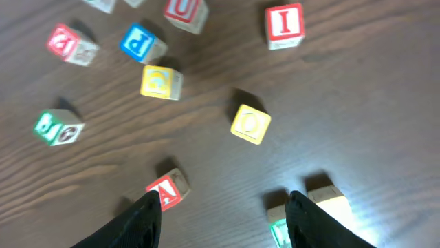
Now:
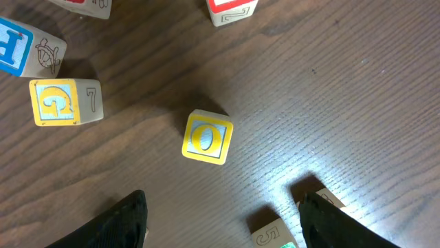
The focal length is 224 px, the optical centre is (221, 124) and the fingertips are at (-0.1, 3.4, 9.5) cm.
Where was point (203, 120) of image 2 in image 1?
[251, 110]
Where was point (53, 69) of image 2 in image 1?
[156, 61]
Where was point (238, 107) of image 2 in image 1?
[275, 109]
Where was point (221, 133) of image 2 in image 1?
[261, 122]
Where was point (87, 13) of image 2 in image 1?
[187, 29]
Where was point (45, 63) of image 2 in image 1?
[153, 56]
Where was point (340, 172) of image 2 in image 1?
[347, 175]
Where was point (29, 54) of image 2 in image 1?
[150, 49]
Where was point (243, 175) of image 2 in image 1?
[270, 160]
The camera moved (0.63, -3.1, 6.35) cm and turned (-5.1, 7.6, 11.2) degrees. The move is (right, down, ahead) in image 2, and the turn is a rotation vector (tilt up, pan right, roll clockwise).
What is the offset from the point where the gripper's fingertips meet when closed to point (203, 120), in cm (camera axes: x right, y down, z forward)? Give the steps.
Match in image 1: (251, 110)
Lens distortion: small
Corrected for the turn = (251, 110) rotated by (5.1, -7.6, -11.2) degrees = (216, 87)
Disparity in y = 87 - 120 = -33 px
Pixels from centre = 87 - 124 = -37 px
Depth = (focal length × move down - pixels from centre × move ahead) / disparity = (224 × (-3.1) - (-37) × 6.35) / (-33) = (-694.4 - (-234.95)) / (-33) = -459.45 / (-33) = 13.9 cm
Right of the camera = (x - centre x) × depth / focal length = (203 - 221) × 13.9 / 224 = -1.1 cm
Down from the camera = (y - centre y) × depth / focal length = (120 - 124) × 13.9 / 224 = -0.2 cm
From the fingertips = (right, down, depth) - fingertips = (-1.1, -0.2, 13.9) - (-0.1, 3.4, 9.5) = (-1.0, -3.6, 4.4) cm
If I closed now, would that point be between the fingertips? no
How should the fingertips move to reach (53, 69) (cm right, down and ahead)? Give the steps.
Match in image 1: (156, 61)
Lens distortion: small
Corrected for the turn = (156, 61) rotated by (5.1, -7.6, -11.2) degrees = (106, 53)
Disparity in x = 106 - 53 = 53 px
Pixels from centre = 106 - 221 = -115 px
Depth = (focal length × move right - pixels from centre × move ahead) / disparity = (224 × 0.63 - (-115) × 6.35) / 53 = (141.12 - (-730.25)) / 53 = 871.37 / 53 = 16.4 cm
Right of the camera = (x - centre x) × depth / focal length = (53 - 221) × 16.4 / 224 = -12.3 cm
Down from the camera = (y - centre y) × depth / focal length = (69 - 124) × 16.4 / 224 = -4.0 cm
From the fingertips = (right, down, depth) - fingertips = (-12.3, -4.0, 16.4) - (-0.1, 3.4, 9.5) = (-12.2, -7.4, 6.9) cm
If I closed now, would that point be between the fingertips? no
